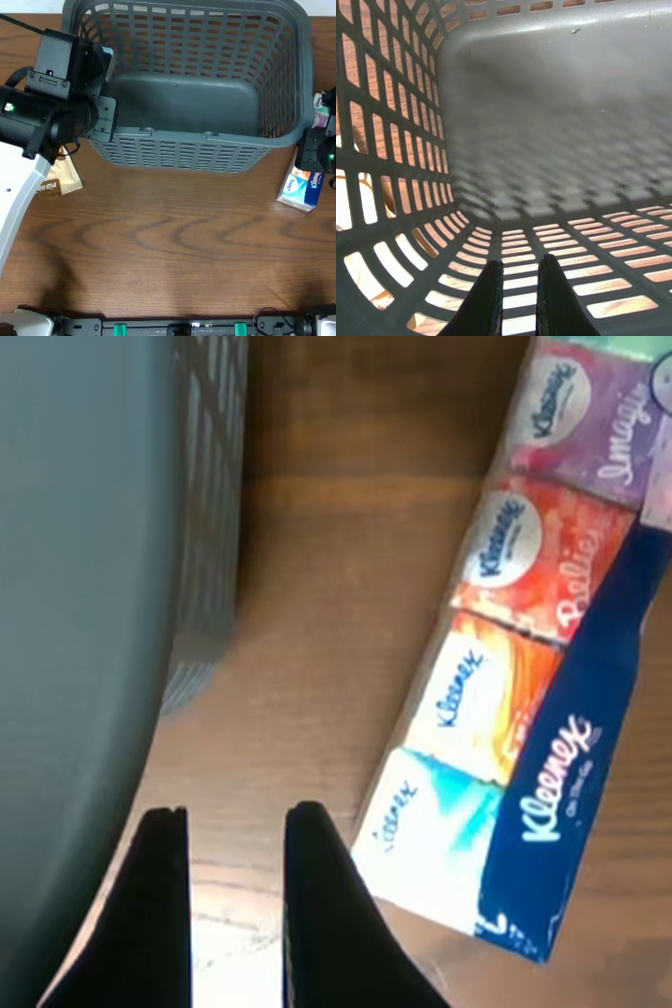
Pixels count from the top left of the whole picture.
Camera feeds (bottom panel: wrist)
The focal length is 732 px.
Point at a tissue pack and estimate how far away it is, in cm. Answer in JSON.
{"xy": [555, 626], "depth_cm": 25.3}
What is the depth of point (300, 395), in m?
0.346
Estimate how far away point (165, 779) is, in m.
0.333
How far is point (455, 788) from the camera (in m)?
0.255
